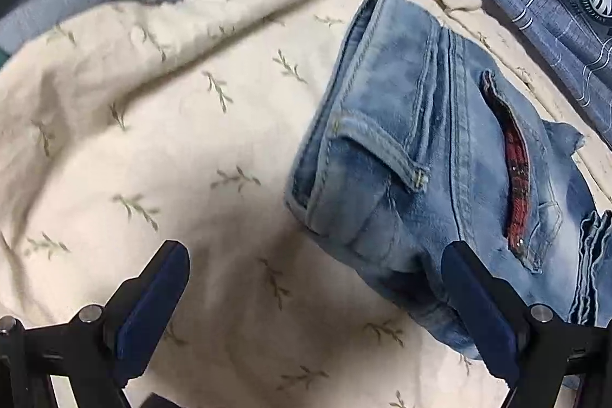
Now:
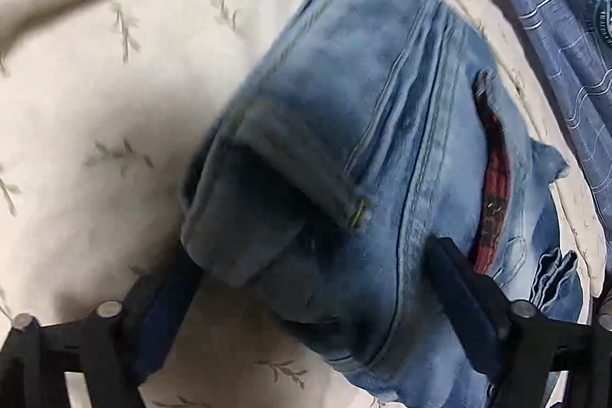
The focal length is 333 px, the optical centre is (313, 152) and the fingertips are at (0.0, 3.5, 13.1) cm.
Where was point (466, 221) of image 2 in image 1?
[498, 182]
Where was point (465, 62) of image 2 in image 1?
[469, 68]
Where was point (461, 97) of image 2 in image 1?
[472, 93]
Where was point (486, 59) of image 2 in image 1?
[487, 62]
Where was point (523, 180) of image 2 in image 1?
[543, 152]
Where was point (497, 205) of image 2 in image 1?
[520, 168]
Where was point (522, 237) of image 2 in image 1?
[554, 202]
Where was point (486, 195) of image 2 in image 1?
[509, 161]
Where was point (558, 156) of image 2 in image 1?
[571, 129]
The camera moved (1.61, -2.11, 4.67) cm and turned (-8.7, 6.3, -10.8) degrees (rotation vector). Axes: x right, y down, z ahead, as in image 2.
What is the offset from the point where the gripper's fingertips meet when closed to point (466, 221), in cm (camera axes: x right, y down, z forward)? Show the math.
In image 1: (498, 182)
Lens distortion: noticeable, but triangulation still works here
Without the rotation = (498, 182) rotated by (8.7, -6.3, 10.8) degrees = (448, 160)
Parallax in y = 160 − 221 = -61 px
Pixels from centre = 160 − 152 = 8 px
Depth = (focal length × move down − pixels from centre × move ahead) ÷ parallax = (333 × (-2.11) − 8 × 4.67) ÷ (-61) = (-702.63 − 37.36) ÷ (-61) = -739.99 ÷ (-61) = 12.1 cm
Right of the camera ≈ 6.1 cm
Down from the camera ≈ 2.7 cm
Offset = (right, down, depth) − fingertips = (6.1, 2.7, 12.1) − (0.0, 3.5, 13.1) = (6.1, -0.8, -1.0) cm
Between the fingers? no
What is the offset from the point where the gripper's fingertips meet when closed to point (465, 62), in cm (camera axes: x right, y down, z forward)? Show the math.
In image 1: (469, 68)
Lens distortion: too large to triangulate
Depth by eye ≈ 14.6 cm
Right of the camera ≈ 7.4 cm
Down from the camera ≈ -4.4 cm
Offset = (right, down, depth) − fingertips = (7.4, -4.4, 14.6) − (0.0, 3.5, 13.1) = (7.4, -7.9, 1.5) cm
Between the fingers? no
